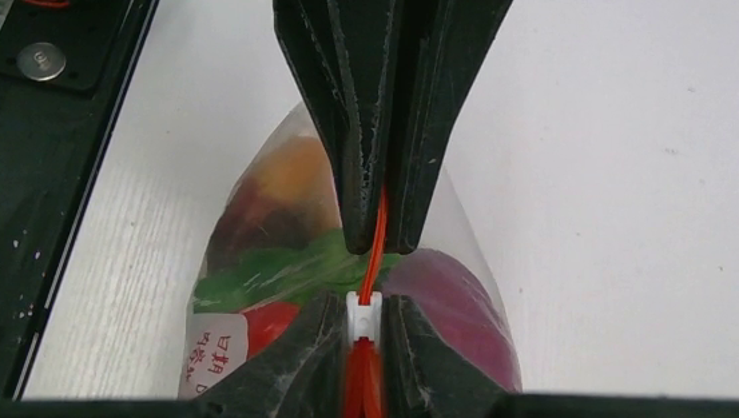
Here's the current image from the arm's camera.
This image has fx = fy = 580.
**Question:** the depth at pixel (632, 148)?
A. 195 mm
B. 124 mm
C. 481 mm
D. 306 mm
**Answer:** C

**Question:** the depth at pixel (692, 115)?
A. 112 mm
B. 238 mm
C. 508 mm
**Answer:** C

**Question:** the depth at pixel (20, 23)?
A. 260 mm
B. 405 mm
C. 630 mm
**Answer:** B

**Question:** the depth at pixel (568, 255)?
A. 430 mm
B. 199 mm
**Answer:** A

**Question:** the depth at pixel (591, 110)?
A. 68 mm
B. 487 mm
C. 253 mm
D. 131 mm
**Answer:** B

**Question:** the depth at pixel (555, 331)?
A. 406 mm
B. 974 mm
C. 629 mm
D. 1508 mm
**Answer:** A

